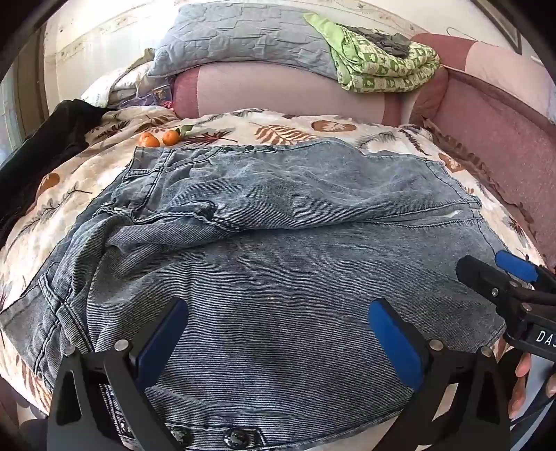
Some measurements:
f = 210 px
| further back: the spot at pixel (380, 136) or the spot at pixel (277, 230) | the spot at pixel (380, 136) |
| measured depth of the spot at pixel (128, 130) | 392 millimetres |
| depth to the spot at pixel (214, 79) | 495 millimetres |
| range to the spot at pixel (436, 283) | 158 millimetres |
| the spot at pixel (301, 211)–the spot at pixel (205, 400) distance | 161 millimetres |
